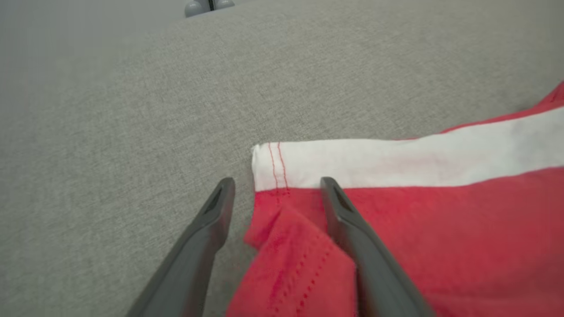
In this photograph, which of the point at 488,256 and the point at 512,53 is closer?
the point at 488,256

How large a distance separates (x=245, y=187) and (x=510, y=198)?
0.148 meters

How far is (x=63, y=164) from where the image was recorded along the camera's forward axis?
12.0cm

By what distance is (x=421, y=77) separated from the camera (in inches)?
6.46

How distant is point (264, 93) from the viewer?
15.0cm

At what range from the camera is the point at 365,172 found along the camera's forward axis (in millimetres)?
120

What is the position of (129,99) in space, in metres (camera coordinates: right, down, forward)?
(-0.105, -0.048, 0.146)

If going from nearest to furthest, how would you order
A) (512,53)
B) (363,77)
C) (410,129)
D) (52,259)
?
(52,259) < (410,129) < (363,77) < (512,53)

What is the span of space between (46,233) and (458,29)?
0.356m

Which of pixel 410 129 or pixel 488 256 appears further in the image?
pixel 410 129

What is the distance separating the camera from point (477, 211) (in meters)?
0.112

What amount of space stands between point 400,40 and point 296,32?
93 mm

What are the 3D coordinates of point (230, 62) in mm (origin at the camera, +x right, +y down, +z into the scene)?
(-40, -82, 165)

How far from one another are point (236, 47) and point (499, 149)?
0.200m

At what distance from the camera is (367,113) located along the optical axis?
14.4cm

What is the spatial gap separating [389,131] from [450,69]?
0.319 feet

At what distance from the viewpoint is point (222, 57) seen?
169mm

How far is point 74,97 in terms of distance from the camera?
0.482ft

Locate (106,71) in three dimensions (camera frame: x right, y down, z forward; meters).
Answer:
(-0.136, -0.076, 0.162)

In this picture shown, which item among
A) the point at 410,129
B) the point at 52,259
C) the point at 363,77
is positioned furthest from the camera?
the point at 363,77

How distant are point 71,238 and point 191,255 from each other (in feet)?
0.273

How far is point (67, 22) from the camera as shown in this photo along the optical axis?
368 mm

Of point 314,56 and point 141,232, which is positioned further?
point 314,56
